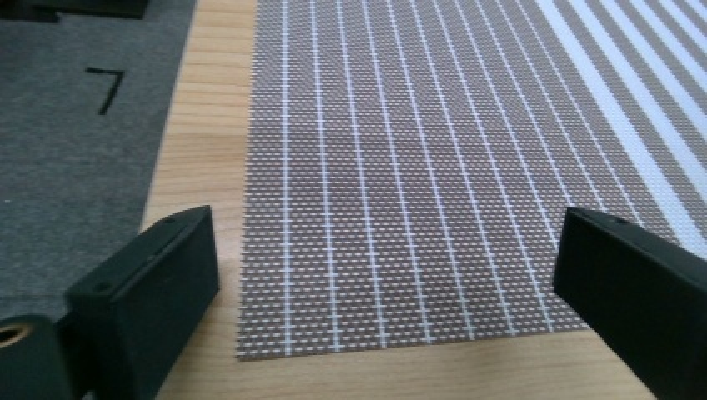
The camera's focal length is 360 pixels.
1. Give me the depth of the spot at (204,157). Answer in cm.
12.0
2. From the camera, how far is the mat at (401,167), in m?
0.130
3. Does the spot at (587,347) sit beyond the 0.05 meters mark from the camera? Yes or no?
yes
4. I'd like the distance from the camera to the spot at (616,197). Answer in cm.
13.7
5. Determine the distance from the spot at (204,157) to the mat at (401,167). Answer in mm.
68
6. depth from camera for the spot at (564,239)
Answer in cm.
8.7
